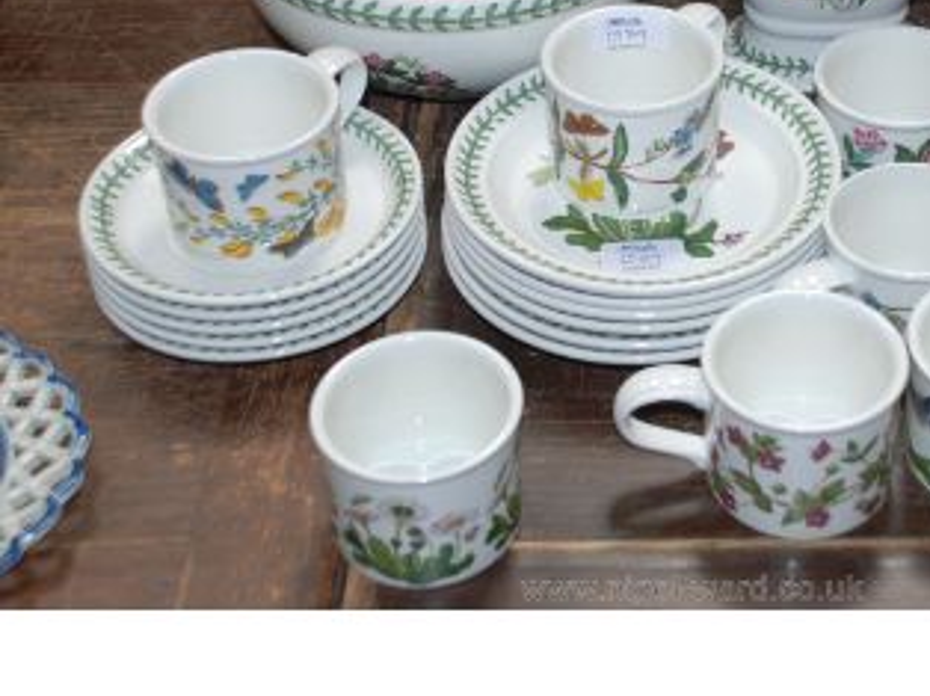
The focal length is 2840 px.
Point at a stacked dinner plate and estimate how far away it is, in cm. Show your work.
Position in the image: (614, 268)
Edges: (445, 256), (830, 193)
Span in the image = √((830 - 445)² + (256 - 193)²) = 390 px
Real span ≈ 17.2 cm
Depth = focal length × real span / span in the image = 2840 × 17.2 / 390 = 125.3 cm
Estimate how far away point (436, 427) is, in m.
1.181
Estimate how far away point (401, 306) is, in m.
1.254
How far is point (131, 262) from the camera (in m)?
1.230
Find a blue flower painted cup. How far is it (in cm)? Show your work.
Position in the image: (253, 152)
Edges: (220, 265), (285, 51)
Span in the image = √((285 - 220)² + (265 - 51)²) = 224 px
Real span ≈ 9.7 cm
Depth = focal length × real span / span in the image = 2840 × 9.7 / 224 = 123.0 cm
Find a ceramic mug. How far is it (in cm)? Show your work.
Position in the image: (786, 413)
Edges: (617, 413), (895, 410)
Span in the image = √((895 - 617)² + (413 - 410)²) = 278 px
Real span ≈ 11.3 cm
Depth = focal length × real span / span in the image = 2840 × 11.3 / 278 = 115.4 cm
